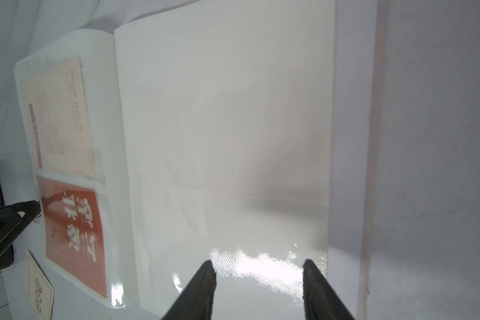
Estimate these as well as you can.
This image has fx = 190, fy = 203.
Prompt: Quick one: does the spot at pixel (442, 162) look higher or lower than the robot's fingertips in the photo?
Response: higher

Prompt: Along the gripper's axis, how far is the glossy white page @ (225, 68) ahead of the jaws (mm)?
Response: approx. 73 millimeters

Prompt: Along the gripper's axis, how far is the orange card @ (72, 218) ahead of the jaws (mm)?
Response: approx. 90 millimeters

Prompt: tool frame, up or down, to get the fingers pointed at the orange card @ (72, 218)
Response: down

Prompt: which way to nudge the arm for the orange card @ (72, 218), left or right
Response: left

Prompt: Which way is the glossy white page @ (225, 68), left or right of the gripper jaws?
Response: left

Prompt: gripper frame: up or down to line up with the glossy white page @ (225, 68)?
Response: up

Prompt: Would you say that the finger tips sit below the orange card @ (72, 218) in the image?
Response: yes

